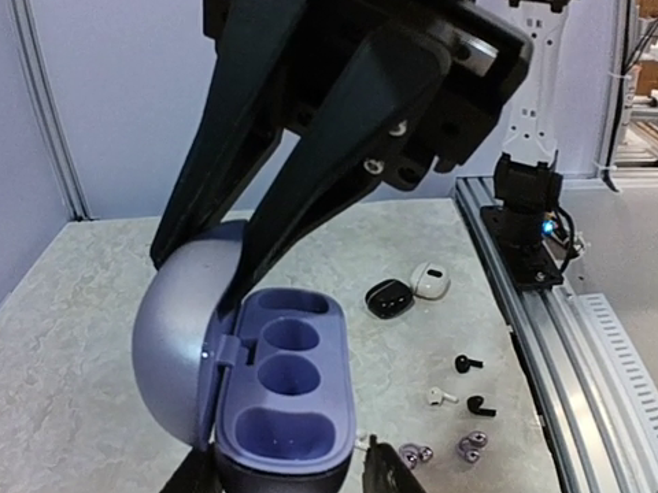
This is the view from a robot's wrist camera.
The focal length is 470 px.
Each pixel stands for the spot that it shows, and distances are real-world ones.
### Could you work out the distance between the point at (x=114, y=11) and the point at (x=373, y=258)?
57.6 cm.

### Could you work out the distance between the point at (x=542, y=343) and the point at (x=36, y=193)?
82.6 cm.

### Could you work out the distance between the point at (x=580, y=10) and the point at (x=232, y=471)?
82.1 cm.

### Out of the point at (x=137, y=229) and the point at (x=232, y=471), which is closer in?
The point at (x=232, y=471).

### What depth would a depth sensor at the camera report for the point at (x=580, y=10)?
62.7 cm.

